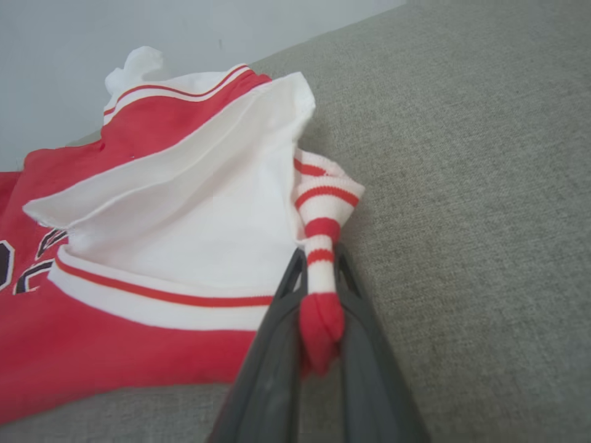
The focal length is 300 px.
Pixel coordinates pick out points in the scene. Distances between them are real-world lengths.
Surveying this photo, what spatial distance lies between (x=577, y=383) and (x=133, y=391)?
0.483ft

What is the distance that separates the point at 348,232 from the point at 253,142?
2.40 inches

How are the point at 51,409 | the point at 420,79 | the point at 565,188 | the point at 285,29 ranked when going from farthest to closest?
the point at 285,29, the point at 420,79, the point at 51,409, the point at 565,188

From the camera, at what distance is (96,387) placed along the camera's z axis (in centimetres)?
12.2

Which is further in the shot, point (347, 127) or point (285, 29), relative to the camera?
point (285, 29)

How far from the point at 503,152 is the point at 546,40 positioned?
0.324 feet

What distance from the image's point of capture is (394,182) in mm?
129

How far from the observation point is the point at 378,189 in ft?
0.424

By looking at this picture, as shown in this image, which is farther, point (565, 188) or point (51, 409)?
point (51, 409)

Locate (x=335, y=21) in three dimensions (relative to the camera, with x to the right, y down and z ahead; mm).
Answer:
(58, -293, 434)

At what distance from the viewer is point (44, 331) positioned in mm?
137

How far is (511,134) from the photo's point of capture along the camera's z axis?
0.397ft

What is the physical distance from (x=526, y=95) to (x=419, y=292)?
11.3 centimetres

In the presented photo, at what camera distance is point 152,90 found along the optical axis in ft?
0.773

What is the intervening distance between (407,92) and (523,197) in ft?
0.293

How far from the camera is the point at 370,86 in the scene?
0.591ft

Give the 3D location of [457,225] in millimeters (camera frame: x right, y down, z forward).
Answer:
(60, 2, 108)

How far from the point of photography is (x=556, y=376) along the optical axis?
7.5cm

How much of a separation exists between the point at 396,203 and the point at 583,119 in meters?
0.089

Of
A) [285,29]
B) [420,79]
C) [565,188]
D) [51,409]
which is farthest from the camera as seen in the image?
[285,29]

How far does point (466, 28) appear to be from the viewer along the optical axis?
0.189m

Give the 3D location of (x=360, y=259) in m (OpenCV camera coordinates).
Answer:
(0.025, 0.015, 0.114)

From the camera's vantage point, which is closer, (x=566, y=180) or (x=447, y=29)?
(x=566, y=180)
